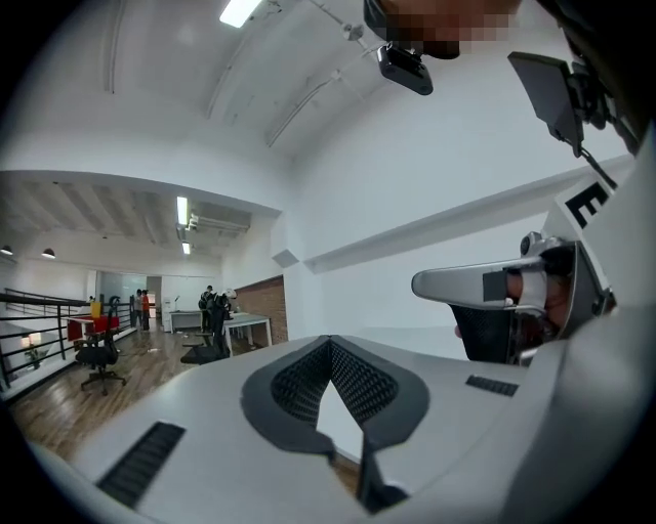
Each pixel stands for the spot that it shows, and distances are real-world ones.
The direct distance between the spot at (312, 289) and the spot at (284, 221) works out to 0.86 m.
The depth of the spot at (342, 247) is 1.36 m.
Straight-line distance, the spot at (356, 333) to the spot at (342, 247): 0.81 m.
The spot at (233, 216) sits 3.39 m from the camera.
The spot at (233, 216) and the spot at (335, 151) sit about 3.07 m from each other.
